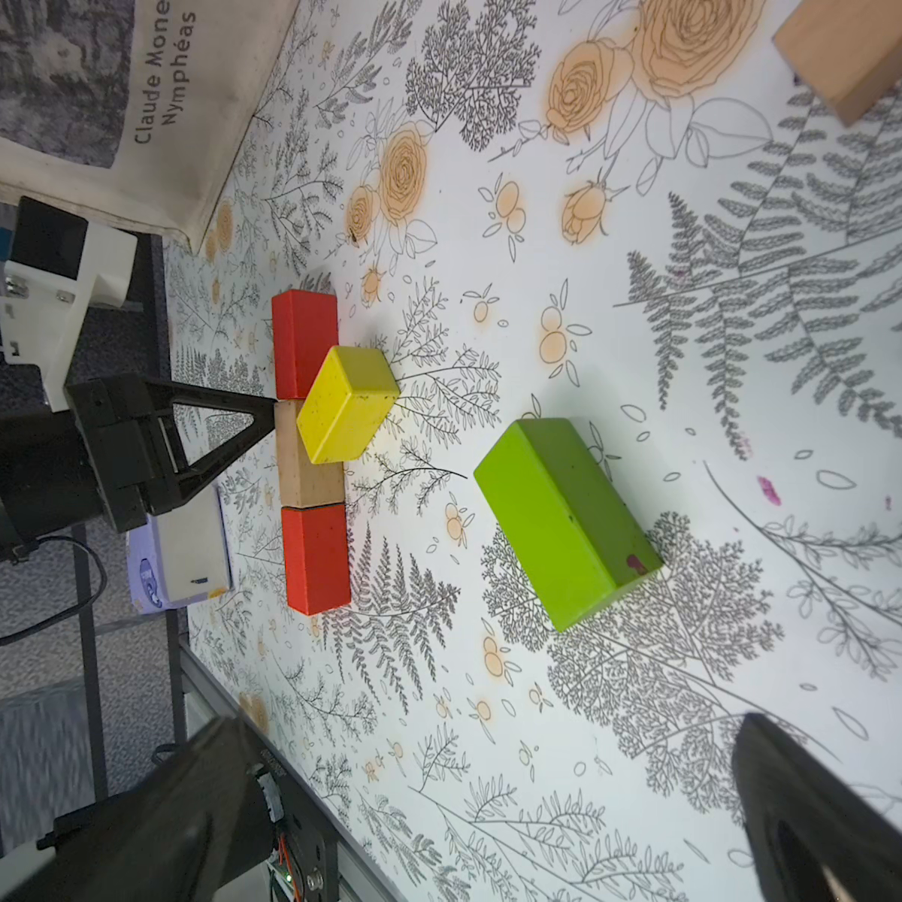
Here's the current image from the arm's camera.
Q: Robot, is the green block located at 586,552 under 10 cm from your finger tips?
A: Yes
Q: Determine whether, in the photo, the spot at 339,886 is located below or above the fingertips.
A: Below
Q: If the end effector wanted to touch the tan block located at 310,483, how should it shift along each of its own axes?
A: Left 10.4 cm; down 6.2 cm; forward 20.0 cm
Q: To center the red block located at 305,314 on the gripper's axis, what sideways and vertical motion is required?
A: Left 10.5 cm; up 2.4 cm
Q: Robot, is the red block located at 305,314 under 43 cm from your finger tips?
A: Yes
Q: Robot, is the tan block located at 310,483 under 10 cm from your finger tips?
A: No
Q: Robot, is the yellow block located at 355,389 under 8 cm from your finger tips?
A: No
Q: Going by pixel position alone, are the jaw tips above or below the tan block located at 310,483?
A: Below
